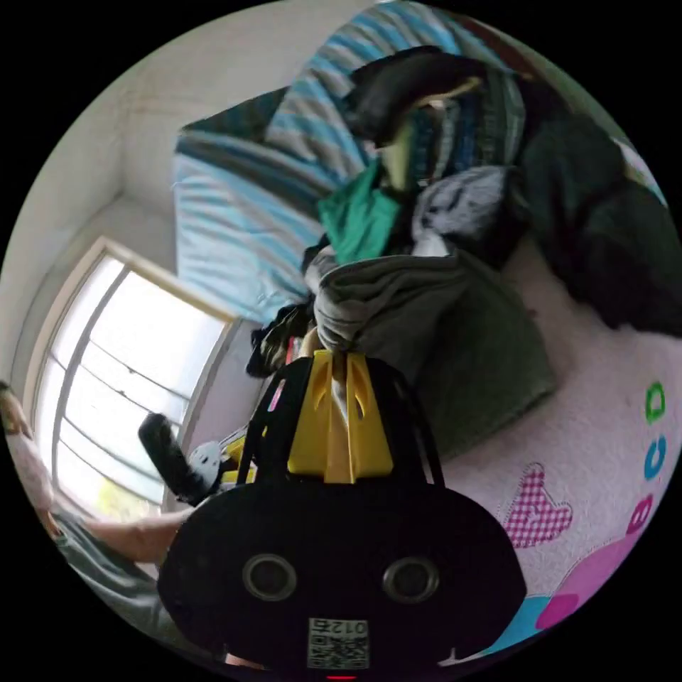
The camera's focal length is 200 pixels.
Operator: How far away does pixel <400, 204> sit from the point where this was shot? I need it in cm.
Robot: 39.5 cm from the camera.
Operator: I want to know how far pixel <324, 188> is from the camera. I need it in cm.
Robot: It's about 61.9 cm away.
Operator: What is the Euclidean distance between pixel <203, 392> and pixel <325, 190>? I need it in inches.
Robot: The distance is about 68.6 in.
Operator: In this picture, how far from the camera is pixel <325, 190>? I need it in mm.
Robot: It's roughly 624 mm from the lens.
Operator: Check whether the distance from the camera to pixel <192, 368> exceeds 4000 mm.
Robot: Nope.
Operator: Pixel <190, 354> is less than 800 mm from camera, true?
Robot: Nope.
